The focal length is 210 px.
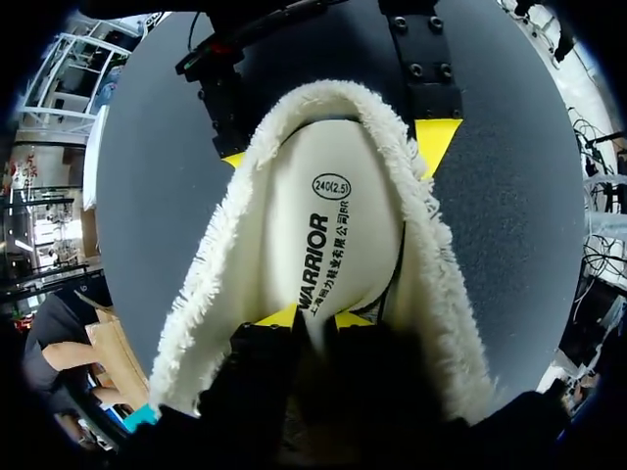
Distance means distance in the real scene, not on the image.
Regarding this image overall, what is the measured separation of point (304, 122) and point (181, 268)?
6.07 inches

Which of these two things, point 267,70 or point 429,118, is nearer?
point 429,118

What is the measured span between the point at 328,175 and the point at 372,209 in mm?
21

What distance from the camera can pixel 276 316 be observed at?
0.263 ft

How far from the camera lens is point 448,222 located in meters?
0.10

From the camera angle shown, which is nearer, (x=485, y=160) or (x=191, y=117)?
(x=485, y=160)

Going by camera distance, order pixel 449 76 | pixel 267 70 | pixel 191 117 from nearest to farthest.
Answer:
pixel 449 76 < pixel 267 70 < pixel 191 117

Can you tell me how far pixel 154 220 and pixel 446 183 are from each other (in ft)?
0.78

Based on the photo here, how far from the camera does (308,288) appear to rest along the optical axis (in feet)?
0.29

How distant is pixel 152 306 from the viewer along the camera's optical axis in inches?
7.06

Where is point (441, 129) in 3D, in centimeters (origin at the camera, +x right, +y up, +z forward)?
(4.9, 3.9, 6.3)

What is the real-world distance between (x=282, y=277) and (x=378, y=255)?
0.04 meters

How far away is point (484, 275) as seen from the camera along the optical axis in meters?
0.09

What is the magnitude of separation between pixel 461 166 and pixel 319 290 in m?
0.10

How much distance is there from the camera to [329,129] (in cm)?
7.6

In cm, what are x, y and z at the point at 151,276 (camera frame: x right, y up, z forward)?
(-18.0, -5.1, 17.0)

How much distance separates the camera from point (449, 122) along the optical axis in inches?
2.38

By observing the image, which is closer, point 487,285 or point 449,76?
point 449,76

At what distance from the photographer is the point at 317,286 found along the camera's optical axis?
0.09 metres

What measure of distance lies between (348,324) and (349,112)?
3.31 inches

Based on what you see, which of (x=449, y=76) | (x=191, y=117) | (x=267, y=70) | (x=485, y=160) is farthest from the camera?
(x=191, y=117)

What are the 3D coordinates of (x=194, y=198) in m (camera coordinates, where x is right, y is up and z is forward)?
(-0.093, 0.025, 0.139)

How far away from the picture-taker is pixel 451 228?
3.79 inches
